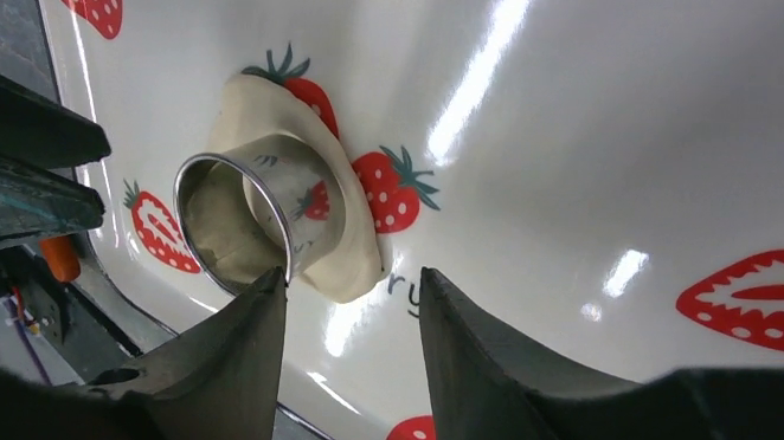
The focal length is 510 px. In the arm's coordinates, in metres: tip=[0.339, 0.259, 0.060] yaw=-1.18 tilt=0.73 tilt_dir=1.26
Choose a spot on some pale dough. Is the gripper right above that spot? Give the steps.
Pale dough: at (264, 111)
Spot straight below the gripper: (429, 219)
Offset right in the image ≈ -0.075 m
Offset up in the image ≈ 0.031 m
Image right, in the arm's axes = (cos(yaw), sin(yaw)) = (cos(-1.18), sin(-1.18)) = (0.381, -0.925)
Image up, in the arm's axes = (-sin(yaw), cos(yaw)) = (0.925, 0.381)
Move = offset right * image right + offset up * image up = -0.075 * (0.381, -0.925) + 0.031 * (0.925, 0.381) = (0.000, 0.081) m
Target = tip + move = (0.339, 0.259) + (0.000, 0.081) = (0.339, 0.340) m
Distance to move = sqrt(0.000^2 + 0.081^2) = 0.081 m
Lined up (within 0.02 m)? 0.081 >= 0.02, so no
